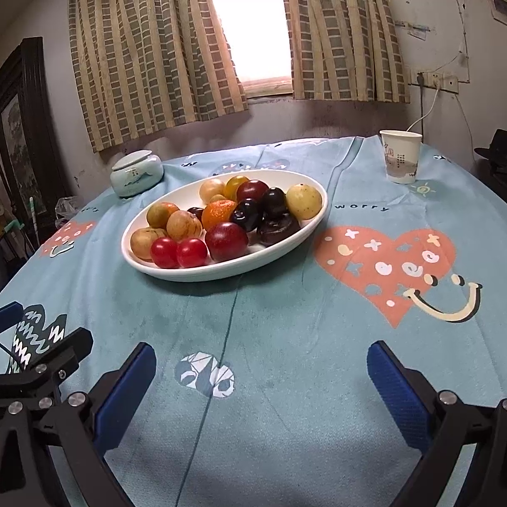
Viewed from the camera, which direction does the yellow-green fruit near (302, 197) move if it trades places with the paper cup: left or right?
right
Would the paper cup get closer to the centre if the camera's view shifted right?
yes
